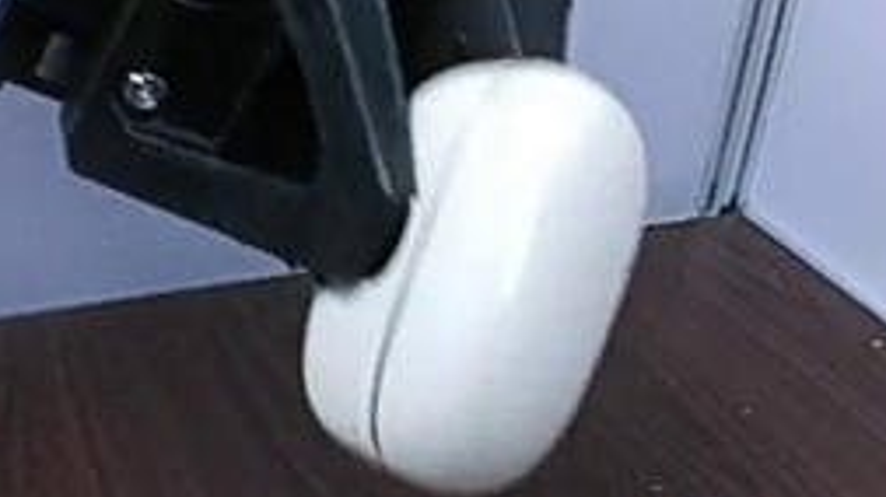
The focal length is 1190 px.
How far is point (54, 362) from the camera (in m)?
0.654
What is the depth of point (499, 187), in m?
0.131
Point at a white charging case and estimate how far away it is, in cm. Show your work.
Location: (446, 365)
Opposite edges: (392, 469), (579, 74)
Size in the image = √((579 − 392)² + (469 − 74)²) = 437 px
Physical size ≈ 5.0 cm
Depth = focal length × physical size / size in the image = 1190 × 5.0 / 437 = 13.6 cm
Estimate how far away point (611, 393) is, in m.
0.731
